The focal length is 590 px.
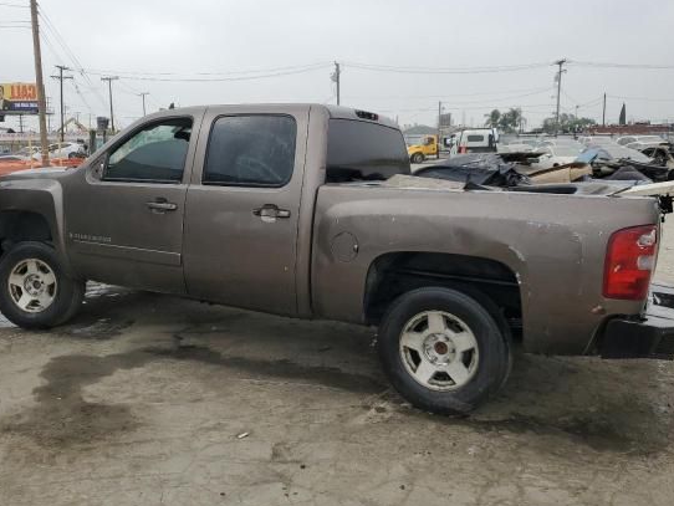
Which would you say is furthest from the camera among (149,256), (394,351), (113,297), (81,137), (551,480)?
(81,137)

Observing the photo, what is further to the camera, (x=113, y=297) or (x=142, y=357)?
(x=113, y=297)

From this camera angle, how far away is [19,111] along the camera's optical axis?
74705 millimetres

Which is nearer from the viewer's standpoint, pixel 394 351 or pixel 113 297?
pixel 394 351

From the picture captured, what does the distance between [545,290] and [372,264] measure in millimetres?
999

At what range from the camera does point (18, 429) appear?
334cm

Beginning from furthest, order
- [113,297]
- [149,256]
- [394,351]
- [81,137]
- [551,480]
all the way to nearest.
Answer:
[81,137] > [113,297] > [149,256] > [394,351] > [551,480]

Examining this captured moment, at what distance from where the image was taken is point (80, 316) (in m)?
5.47

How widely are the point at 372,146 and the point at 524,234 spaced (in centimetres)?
174

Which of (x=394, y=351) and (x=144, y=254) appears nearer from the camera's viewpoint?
(x=394, y=351)

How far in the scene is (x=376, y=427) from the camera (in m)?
3.41

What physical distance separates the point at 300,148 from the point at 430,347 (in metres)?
1.51

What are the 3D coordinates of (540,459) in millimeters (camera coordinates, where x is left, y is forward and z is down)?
(-1052, 3089, 1068)

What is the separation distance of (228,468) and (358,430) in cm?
79

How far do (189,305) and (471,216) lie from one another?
3491 millimetres

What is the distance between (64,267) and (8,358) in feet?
2.64

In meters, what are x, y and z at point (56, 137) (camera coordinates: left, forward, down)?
(35.39, 74.57, -14.60)

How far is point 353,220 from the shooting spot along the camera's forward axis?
3588mm

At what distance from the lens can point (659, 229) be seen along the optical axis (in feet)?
10.4

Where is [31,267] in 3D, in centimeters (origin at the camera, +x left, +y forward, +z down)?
(260, 503, 13)

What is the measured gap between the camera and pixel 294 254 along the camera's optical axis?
3.77 m

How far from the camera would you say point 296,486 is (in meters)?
2.81

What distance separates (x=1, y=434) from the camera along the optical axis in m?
3.28
